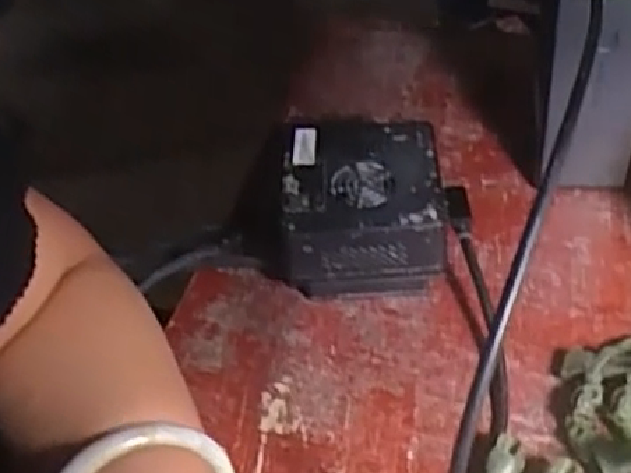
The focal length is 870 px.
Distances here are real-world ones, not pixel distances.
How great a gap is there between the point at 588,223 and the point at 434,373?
120mm

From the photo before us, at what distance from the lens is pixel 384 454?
0.37 meters

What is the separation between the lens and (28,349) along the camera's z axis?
350 mm

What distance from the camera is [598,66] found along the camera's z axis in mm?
392

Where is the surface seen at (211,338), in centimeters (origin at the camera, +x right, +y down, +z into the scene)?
(-4.9, 4.8, 41.9)

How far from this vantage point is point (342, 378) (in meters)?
0.40

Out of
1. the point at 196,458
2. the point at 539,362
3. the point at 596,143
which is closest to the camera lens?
the point at 196,458

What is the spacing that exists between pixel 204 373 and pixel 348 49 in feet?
0.82

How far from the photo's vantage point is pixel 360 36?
57.0cm

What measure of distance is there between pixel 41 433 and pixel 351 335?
0.15 meters

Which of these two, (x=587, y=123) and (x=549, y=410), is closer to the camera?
(x=549, y=410)

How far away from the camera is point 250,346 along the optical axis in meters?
0.41

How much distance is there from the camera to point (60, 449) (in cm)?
31.6

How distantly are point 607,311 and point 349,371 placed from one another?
0.12 meters

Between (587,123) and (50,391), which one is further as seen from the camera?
(587,123)

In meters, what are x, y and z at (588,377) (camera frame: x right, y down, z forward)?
(0.114, 0.059, 0.361)

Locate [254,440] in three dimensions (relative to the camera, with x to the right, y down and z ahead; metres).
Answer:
(-0.026, 0.088, 0.381)

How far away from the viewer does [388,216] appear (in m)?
0.39

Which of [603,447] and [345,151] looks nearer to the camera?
[603,447]

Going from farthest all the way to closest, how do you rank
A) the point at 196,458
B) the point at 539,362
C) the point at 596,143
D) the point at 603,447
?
the point at 596,143 → the point at 539,362 → the point at 603,447 → the point at 196,458

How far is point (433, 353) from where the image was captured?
0.40m

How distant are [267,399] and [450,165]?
17.4 centimetres

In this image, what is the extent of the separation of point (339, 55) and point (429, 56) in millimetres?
61
